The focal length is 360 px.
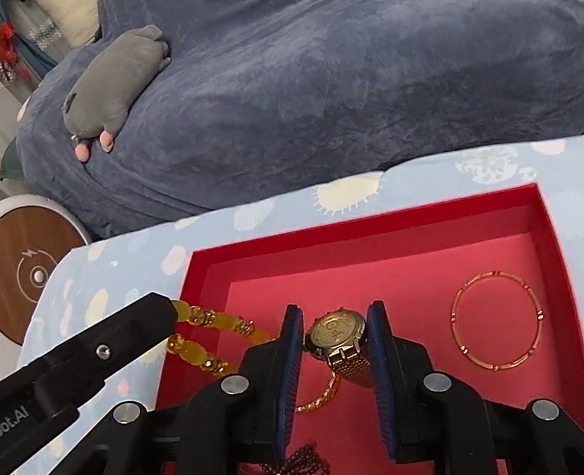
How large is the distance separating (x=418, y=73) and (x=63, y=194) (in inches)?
43.43

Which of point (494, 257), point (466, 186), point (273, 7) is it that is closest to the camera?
point (494, 257)

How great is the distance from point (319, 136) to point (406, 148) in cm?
18.2

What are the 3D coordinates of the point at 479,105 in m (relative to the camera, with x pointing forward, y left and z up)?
(0.580, -0.349, 0.251)

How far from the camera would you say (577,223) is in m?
0.18

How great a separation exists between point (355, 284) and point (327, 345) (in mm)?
128

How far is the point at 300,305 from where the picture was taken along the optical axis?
25.1cm

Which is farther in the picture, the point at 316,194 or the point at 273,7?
the point at 273,7

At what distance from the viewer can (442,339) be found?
190mm

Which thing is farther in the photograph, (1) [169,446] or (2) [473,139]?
(2) [473,139]

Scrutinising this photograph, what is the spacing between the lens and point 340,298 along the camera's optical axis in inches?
9.42

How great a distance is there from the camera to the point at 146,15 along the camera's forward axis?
1.08 metres

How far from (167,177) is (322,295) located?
73.0 centimetres

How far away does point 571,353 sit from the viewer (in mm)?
121

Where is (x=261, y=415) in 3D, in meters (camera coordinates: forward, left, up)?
(0.075, 0.008, -0.040)

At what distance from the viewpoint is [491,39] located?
18.84 inches

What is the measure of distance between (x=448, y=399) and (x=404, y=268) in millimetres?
164

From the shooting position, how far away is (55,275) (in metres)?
0.54

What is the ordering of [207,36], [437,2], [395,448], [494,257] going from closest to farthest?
1. [395,448]
2. [494,257]
3. [437,2]
4. [207,36]

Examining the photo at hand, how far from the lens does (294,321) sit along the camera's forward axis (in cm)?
11.2

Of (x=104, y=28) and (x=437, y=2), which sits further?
(x=104, y=28)

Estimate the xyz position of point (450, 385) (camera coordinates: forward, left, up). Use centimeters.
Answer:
(7.2, -3.6, -3.5)

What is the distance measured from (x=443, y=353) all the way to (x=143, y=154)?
2.849 ft
